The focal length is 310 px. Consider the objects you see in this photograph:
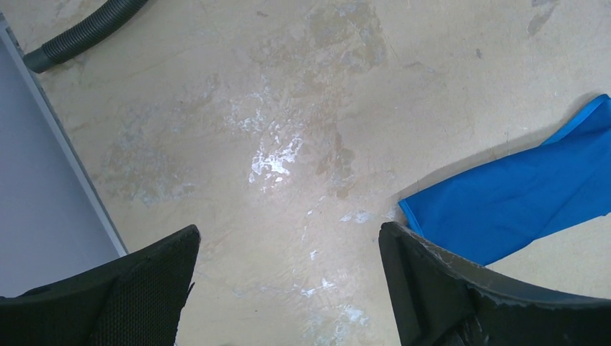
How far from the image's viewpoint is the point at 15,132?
37.0cm

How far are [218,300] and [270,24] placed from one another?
0.34 metres

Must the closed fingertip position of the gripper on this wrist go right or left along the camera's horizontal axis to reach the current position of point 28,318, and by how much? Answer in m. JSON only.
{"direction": "left", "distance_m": 0.046}

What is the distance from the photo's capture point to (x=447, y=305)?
9.0 centimetres

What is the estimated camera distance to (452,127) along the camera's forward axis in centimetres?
33.8

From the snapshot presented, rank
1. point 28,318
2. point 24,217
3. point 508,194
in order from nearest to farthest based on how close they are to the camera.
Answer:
1. point 28,318
2. point 508,194
3. point 24,217

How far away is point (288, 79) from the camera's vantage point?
348mm

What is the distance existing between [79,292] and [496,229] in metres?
0.36

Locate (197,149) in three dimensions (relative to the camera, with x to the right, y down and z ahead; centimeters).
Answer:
(-13.5, -3.2, 36.8)

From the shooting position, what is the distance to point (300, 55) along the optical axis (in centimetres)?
34.4

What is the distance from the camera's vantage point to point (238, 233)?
0.38 meters

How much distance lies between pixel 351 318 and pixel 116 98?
390 mm

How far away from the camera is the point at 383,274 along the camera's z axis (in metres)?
0.37

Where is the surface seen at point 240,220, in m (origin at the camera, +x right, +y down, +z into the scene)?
(-0.084, 0.053, 0.374)

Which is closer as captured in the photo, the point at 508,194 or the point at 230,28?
the point at 508,194

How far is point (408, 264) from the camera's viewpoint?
126mm

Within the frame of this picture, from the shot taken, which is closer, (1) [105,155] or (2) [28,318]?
(2) [28,318]

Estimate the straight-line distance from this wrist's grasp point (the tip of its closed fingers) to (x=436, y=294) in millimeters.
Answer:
71

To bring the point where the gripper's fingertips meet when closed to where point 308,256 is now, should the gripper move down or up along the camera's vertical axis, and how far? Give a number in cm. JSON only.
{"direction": "down", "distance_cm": 7.2}

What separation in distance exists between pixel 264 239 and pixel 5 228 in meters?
0.27

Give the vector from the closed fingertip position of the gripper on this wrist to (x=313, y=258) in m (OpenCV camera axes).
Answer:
(0.012, 0.074, 0.223)

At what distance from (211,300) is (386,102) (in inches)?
12.63

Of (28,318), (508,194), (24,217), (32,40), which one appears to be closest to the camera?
(28,318)

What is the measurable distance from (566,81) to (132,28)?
48.4cm

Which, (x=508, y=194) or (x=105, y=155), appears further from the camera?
(x=105, y=155)

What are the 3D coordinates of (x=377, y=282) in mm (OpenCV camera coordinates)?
(81, 126, 368)

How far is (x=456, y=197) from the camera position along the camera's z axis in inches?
12.59
